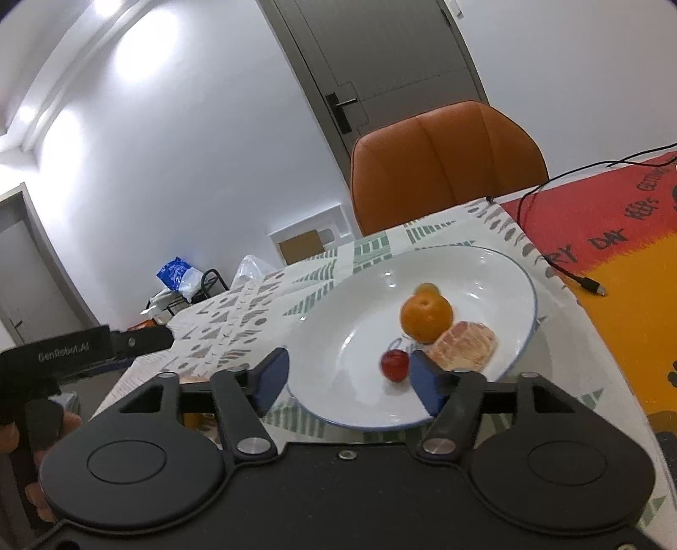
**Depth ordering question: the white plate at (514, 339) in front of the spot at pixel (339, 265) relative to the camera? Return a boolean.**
true

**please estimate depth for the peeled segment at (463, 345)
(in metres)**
approximately 0.207 m

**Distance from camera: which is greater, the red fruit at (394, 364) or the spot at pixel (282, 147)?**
the spot at pixel (282, 147)

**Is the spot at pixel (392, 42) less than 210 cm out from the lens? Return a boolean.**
true

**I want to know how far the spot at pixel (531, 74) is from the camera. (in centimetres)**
approximately 83.9 cm

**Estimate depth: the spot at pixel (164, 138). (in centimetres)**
approximately 156.5 cm

